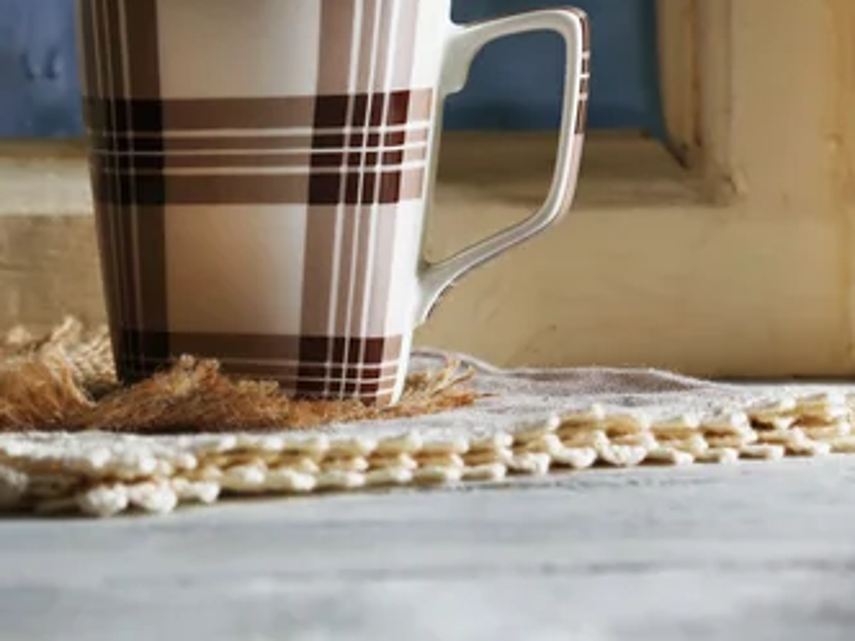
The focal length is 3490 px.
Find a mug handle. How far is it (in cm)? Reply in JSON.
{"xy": [567, 137], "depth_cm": 82.0}
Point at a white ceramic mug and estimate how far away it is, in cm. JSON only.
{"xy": [284, 148], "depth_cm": 78.6}
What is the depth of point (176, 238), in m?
0.79
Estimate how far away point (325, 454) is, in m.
0.75
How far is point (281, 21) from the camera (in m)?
0.78
